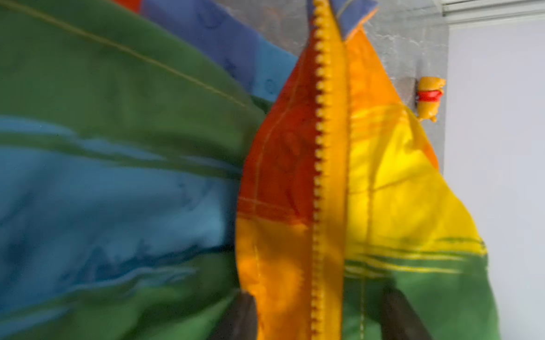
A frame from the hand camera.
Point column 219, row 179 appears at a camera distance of 105 mm.
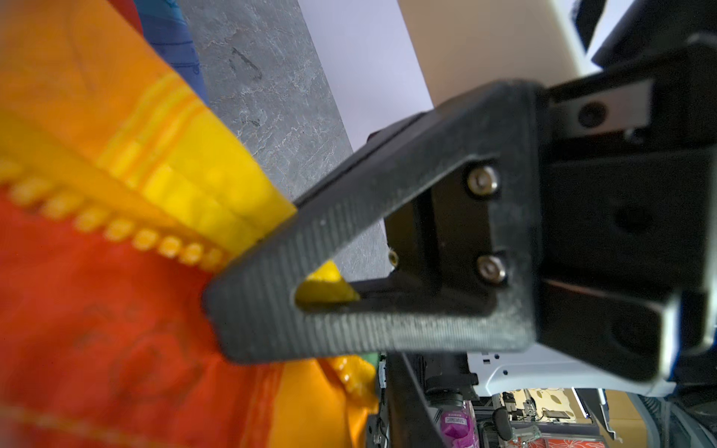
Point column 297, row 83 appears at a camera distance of 382 mm.
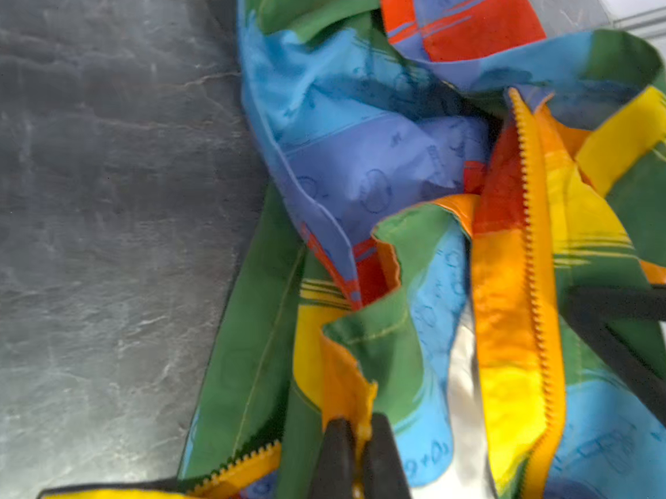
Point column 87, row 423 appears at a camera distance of 142 mm.
